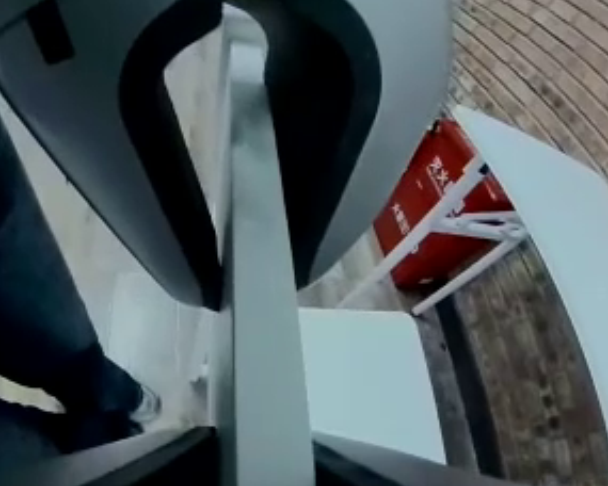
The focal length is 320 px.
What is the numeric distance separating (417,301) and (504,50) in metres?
0.956

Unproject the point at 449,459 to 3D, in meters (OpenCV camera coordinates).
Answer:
(0.504, 0.690, 0.910)

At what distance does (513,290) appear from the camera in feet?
3.179

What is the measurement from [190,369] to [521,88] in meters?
1.337

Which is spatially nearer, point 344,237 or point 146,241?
point 146,241

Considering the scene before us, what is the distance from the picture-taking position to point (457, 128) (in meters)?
1.025

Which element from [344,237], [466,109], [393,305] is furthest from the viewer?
[393,305]

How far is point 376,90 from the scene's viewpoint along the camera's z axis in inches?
2.83

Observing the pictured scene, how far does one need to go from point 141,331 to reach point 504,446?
3.952 ft

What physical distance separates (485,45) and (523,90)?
0.863 ft

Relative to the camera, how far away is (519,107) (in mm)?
959

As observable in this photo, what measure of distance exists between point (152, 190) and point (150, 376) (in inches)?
33.94

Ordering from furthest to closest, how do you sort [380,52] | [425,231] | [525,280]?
[525,280] > [425,231] > [380,52]

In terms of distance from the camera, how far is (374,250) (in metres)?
1.307

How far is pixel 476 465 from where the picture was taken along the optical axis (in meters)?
0.925

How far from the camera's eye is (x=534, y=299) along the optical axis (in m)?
0.897

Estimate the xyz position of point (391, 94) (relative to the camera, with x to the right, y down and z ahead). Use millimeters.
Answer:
(21, -34, 73)

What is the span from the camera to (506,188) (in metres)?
0.409

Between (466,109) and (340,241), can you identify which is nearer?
(340,241)

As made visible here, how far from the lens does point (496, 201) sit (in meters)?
0.859

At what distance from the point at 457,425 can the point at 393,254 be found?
69.2 cm

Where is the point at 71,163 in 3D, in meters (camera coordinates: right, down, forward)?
(-0.050, -0.019, 0.059)

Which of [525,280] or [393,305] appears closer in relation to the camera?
[525,280]
